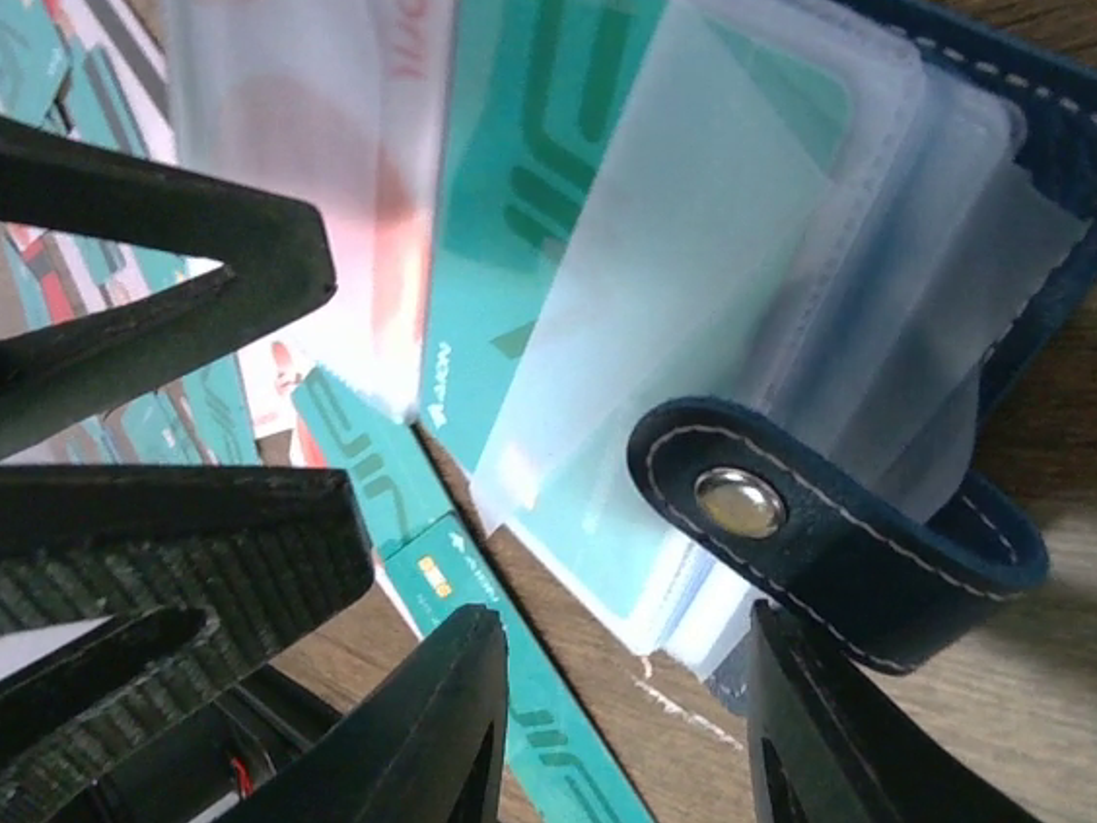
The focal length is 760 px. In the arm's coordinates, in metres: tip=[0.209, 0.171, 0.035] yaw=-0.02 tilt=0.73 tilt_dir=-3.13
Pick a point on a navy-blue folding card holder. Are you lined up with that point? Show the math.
Navy-blue folding card holder: at (893, 584)
Spot straight below the gripper: (702, 585)
Error right in the picture: about 0.028 m
Error up in the picture: about 0.022 m
Picture right, in the arm's axes = (cos(yaw), sin(yaw)) = (cos(-0.02), sin(-0.02)) = (1.000, -0.020)
Picture up, in the arm's axes = (-sin(yaw), cos(yaw)) = (0.020, 1.000)
Move = error right * picture right + error up * picture up = 0.028 * (1.000, -0.020) + 0.022 * (0.020, 1.000) = (0.028, 0.021) m
Target = tip + move = (0.209, 0.171) + (0.028, 0.021) = (0.237, 0.192) m
Distance to move = sqrt(0.028^2 + 0.021^2) = 0.035 m
Lined up (within 0.02 m)? 0.035 >= 0.02, so no
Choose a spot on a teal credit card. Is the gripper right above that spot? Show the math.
Teal credit card: at (561, 759)
Spot straight below the gripper: (702, 585)
Error right in the picture: about -0.046 m
Error up in the picture: about -0.091 m
Picture right, in the arm's axes = (cos(yaw), sin(yaw)) = (cos(-0.02), sin(-0.02)) = (1.000, -0.020)
Picture up, in the arm's axes = (-sin(yaw), cos(yaw)) = (0.020, 1.000)
Move = error right * picture right + error up * picture up = -0.046 * (1.000, -0.020) + (-0.091) * (0.020, 1.000) = (-0.048, -0.090) m
Target = tip + move = (0.209, 0.171) + (-0.048, -0.090) = (0.161, 0.081) m
Distance to move = sqrt((-0.048)^2 + (-0.090)^2) = 0.102 m
Lined up (within 0.02 m)? 0.102 >= 0.02, so no
